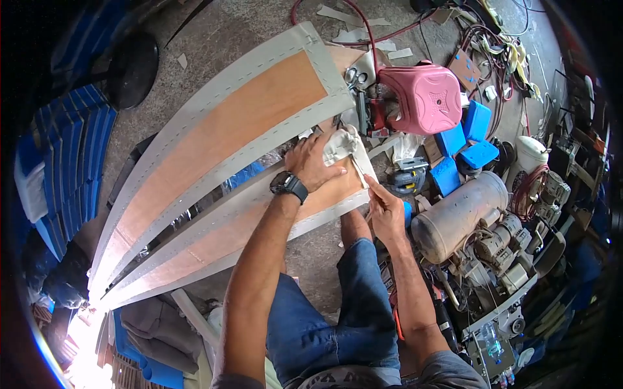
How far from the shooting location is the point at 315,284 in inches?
57.64

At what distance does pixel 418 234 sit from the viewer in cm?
87.3

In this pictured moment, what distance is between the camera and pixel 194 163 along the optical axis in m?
0.37

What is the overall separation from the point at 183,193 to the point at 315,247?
890 mm

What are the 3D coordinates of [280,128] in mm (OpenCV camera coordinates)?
(-71, -146, 355)

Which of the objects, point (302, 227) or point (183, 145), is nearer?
point (183, 145)

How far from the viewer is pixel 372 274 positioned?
0.52 meters

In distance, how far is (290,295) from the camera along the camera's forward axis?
57.9 cm

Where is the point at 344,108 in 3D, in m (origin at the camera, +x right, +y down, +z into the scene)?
(0.049, -0.182, 0.342)

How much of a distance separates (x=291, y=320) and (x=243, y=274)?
0.32m

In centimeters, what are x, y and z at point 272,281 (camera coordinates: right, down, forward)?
(-7.3, 12.4, 30.0)

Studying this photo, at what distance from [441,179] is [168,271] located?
1.30 m

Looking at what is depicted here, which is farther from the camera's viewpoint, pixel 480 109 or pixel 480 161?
pixel 480 161

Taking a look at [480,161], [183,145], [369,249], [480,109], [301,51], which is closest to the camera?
[301,51]

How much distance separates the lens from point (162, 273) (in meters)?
0.59

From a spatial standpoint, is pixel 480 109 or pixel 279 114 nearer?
pixel 279 114

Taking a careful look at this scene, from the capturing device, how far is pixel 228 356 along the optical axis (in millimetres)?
180

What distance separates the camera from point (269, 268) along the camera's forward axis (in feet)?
0.96

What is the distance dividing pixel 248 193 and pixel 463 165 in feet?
3.55

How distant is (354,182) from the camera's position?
46.5cm

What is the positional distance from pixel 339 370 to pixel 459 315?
2.28 m

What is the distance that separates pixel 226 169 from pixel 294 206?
0.18 meters

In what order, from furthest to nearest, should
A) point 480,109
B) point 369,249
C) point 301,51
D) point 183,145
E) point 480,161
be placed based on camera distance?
point 480,161 > point 480,109 > point 369,249 > point 183,145 > point 301,51
